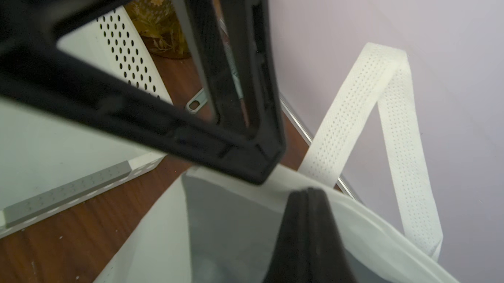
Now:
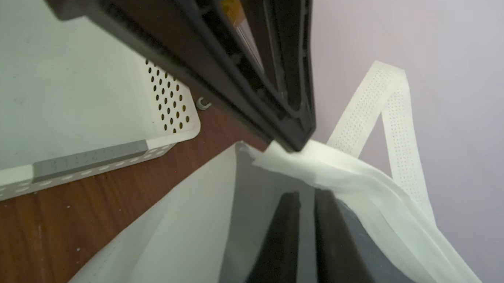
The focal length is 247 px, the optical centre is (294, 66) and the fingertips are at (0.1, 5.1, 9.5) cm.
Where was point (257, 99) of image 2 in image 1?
[171, 144]
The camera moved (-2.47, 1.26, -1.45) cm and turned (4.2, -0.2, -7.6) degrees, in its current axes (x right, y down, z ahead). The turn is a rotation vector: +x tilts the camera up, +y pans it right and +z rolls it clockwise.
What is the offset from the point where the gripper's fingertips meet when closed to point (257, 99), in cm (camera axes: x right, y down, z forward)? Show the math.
Match in image 1: (171, 144)
Lens distortion: small
With the camera's turn undone = (171, 144) rotated by (-4.2, 0.2, 7.6) degrees = (159, 147)
Shift in x = 159 - 257 = -98 px
Pixels from centre = 159 - 294 = -135 px
Depth = (focal length * move right - pixels from centre * move ahead) / shift = (247 * (-2.47) - (-135) * (-1.45)) / (-98) = (-610.09 - 195.75) / (-98) = -805.84 / (-98) = 8.2 cm
Right of the camera = (x - centre x) * depth / focal length = (257 - 294) * 8.2 / 247 = -1.2 cm
Down from the camera = (y - centre y) * depth / focal length = (99 - 66) * 8.2 / 247 = 1.1 cm
Offset = (right, down, depth) - fingertips = (-1.2, 1.1, 8.2) - (0.1, 5.1, 9.5) = (-1.3, -4.0, -1.3) cm
Between the fingers? no
